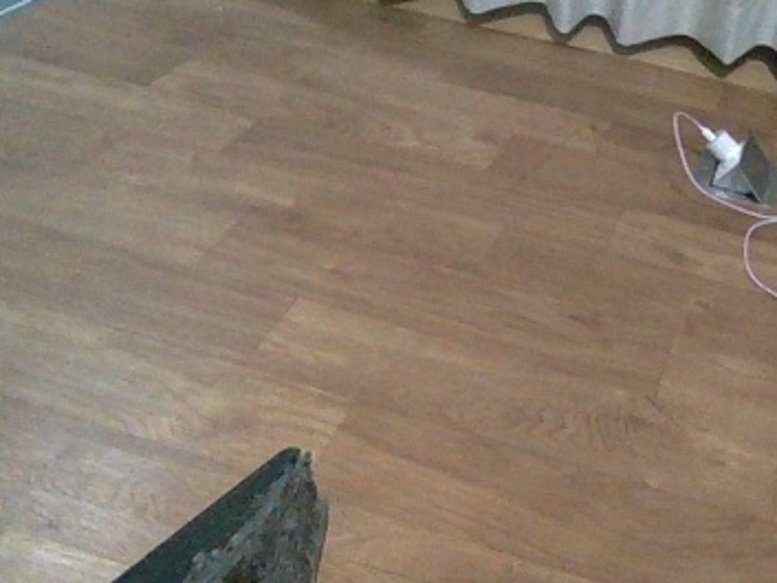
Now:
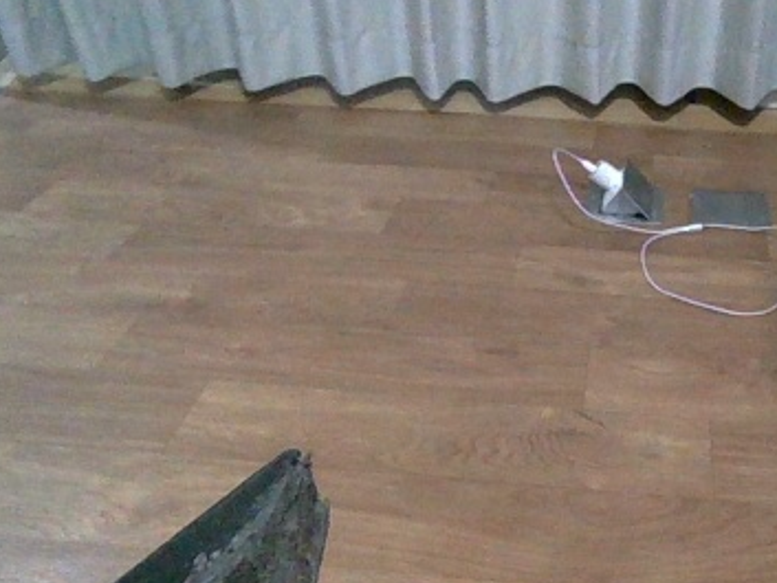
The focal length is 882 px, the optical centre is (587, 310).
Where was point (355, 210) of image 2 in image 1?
[465, 139]
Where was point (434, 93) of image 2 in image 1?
[564, 25]
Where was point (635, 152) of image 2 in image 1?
[757, 123]
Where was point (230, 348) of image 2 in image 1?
[322, 267]
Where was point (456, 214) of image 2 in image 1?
[565, 162]
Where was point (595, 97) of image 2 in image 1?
[728, 56]
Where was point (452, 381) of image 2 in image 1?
[531, 343]
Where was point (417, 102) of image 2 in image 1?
[545, 30]
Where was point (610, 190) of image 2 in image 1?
[725, 163]
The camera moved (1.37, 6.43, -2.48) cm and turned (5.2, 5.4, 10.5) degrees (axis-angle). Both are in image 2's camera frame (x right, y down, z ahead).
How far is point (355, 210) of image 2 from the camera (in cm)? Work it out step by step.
Same point in image 1: (465, 139)
Lens distortion: small
Without the rotation = (465, 139) rotated by (-5.2, -5.4, -10.5) degrees = (359, 251)
Disparity in y = 251 − 210 = 41 px
Pixels from centre = 251 − 310 = -59 px
Depth = (focal length × move down − pixels from centre × move ahead) / disparity = (882 × 6.43 − (-59) × (-2.48)) / 41 = (5671.26 − 146.32) / 41 = 5524.94 / 41 = 134.8 cm
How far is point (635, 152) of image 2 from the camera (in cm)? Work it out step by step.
Same point in image 1: (757, 123)
Lens distortion: small
Without the rotation = (757, 123) rotated by (-5.2, -5.4, -10.5) degrees = (642, 187)
Disparity in y = 187 − 152 = 35 px
Pixels from centre = 187 − 310 = -123 px
Depth = (focal length × move down − pixels from centre × move ahead) / disparity = (882 × 6.43 − (-123) × (-2.48)) / 35 = (5671.26 − 305.04) / 35 = 5366.22 / 35 = 153.3 cm
